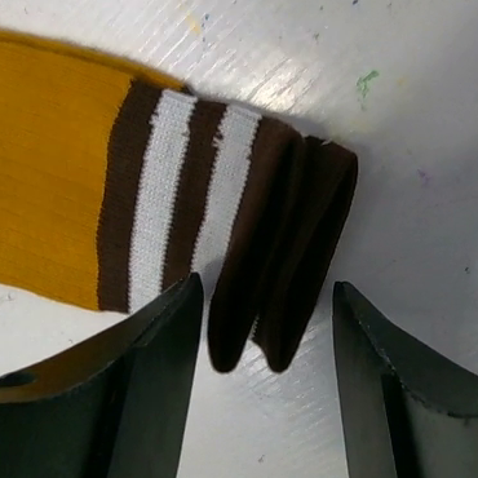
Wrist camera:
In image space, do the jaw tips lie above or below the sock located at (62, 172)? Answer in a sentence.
The jaw tips appear below the sock located at (62, 172) in the photo.
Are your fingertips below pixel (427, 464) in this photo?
No.
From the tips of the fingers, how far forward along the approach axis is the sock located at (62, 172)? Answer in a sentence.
The approach depth from the fingertips to the sock located at (62, 172) is about 0.031 meters.
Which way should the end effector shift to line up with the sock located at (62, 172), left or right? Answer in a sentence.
Compared with the jaws, the sock located at (62, 172) is off to the left.
